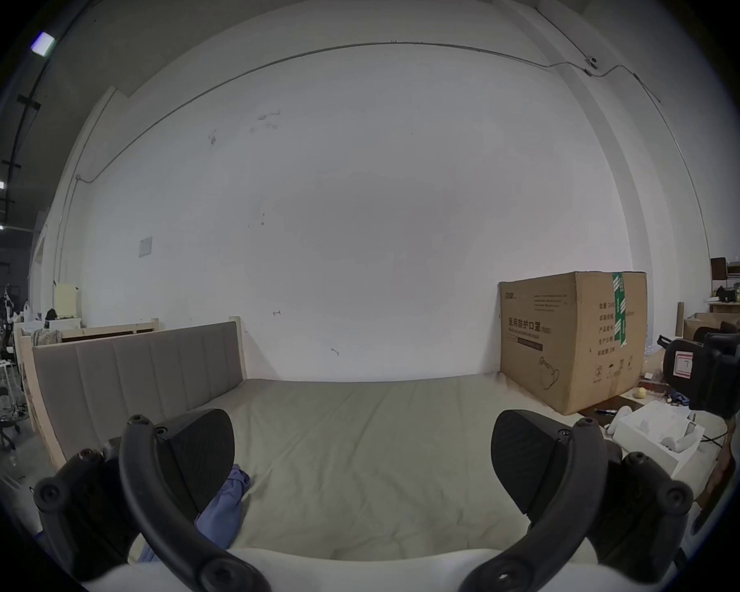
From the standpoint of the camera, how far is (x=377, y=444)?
60.4cm

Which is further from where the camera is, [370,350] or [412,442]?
[370,350]

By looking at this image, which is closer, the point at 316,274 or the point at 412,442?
the point at 412,442

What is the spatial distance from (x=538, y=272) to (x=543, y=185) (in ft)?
1.992

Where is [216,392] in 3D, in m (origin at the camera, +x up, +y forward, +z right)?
(-0.489, 0.945, -0.776)

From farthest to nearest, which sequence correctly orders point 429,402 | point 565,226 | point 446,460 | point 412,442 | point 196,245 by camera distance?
1. point 196,245
2. point 565,226
3. point 429,402
4. point 412,442
5. point 446,460

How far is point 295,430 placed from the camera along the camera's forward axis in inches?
26.90

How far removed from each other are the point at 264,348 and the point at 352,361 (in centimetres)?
53.6

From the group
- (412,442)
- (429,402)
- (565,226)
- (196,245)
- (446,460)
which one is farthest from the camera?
(196,245)

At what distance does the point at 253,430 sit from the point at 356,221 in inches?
43.80

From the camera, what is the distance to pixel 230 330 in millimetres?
1164

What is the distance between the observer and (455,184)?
1.210 metres

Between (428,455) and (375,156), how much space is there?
4.837ft

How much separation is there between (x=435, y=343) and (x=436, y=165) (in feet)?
3.387

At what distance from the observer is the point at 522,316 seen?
932 mm

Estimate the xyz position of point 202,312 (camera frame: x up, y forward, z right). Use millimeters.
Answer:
(-108, 1309, -1136)

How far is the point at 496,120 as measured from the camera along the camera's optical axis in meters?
1.179

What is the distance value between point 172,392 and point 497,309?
1.638 m

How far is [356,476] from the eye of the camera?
0.460 m

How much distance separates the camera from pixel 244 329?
1.283m

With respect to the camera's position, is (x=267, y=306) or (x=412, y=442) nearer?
(x=412, y=442)

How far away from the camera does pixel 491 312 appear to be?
1.185 metres

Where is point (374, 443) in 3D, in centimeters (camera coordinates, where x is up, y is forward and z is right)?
(-44.4, 60.9, 1.5)
